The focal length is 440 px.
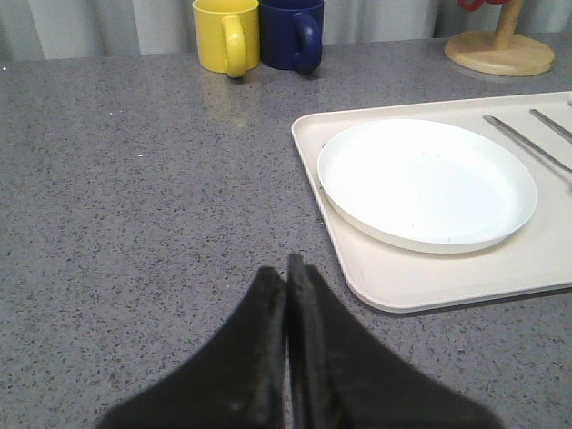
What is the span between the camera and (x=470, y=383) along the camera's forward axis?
268 millimetres

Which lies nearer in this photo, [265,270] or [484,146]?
[265,270]

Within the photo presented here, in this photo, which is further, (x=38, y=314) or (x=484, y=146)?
(x=484, y=146)

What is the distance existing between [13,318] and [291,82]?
1.365 feet

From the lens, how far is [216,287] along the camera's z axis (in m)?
0.320

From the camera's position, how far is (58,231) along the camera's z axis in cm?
36.4

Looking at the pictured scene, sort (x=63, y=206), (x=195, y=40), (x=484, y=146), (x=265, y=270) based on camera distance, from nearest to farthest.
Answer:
(x=265, y=270) → (x=63, y=206) → (x=484, y=146) → (x=195, y=40)

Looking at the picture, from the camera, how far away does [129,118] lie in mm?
506

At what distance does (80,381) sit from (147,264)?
9.2 cm

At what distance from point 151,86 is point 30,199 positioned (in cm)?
23.5

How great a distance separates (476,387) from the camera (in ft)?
0.872

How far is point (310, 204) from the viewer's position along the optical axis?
390 mm

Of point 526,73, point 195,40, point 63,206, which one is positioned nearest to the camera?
point 63,206

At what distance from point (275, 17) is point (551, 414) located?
0.506 m

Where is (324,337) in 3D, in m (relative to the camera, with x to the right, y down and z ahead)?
(0.007, 0.022, 0.082)

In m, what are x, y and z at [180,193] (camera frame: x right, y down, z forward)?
(-0.095, -0.019, 0.402)

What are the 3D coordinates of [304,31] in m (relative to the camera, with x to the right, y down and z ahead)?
(0.023, -0.228, 0.548)

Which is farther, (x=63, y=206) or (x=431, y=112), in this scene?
(x=431, y=112)

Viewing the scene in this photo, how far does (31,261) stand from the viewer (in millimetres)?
339

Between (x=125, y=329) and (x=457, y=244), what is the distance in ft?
0.784

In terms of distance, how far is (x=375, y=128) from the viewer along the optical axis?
464 millimetres

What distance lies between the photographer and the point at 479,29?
712mm

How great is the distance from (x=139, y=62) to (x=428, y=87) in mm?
400
